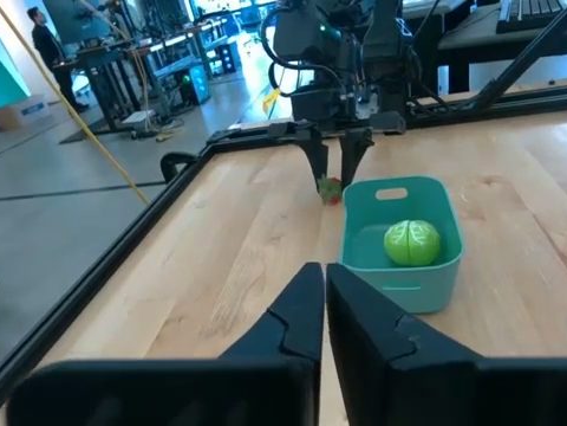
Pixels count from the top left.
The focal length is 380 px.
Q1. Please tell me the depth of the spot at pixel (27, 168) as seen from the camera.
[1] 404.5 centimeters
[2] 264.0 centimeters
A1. 1

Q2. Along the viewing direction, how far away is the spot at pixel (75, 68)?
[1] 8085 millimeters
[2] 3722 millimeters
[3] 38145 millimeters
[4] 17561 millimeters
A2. 2

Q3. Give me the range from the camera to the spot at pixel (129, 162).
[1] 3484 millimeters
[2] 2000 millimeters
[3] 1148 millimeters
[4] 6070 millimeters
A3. 1

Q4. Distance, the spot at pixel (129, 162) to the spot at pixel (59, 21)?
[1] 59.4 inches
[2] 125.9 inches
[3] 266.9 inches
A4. 1

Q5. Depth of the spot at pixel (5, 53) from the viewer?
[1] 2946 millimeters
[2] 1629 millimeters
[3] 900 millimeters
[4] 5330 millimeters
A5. 4

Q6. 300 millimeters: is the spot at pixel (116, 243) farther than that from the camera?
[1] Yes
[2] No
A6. 1

